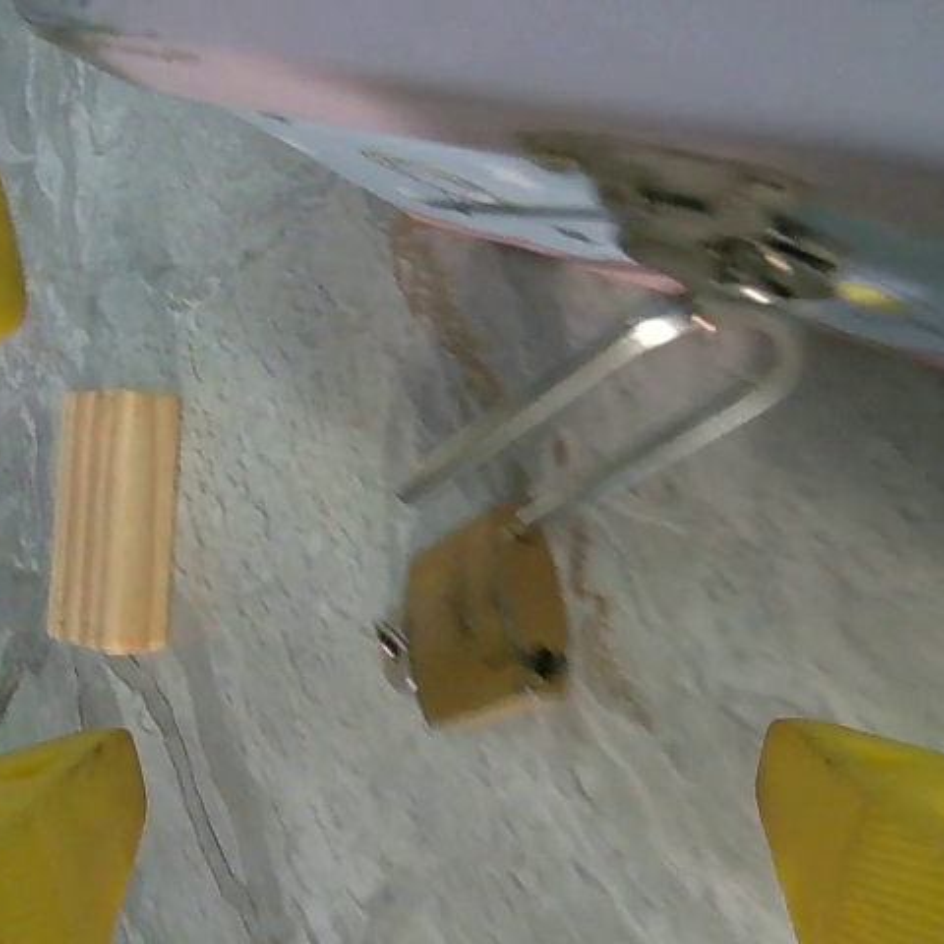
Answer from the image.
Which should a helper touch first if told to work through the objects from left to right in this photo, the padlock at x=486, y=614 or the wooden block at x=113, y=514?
The wooden block.
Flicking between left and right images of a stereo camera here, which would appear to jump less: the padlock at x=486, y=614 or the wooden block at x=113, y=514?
The wooden block.
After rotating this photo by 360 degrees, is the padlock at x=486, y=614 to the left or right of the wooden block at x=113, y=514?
Right.
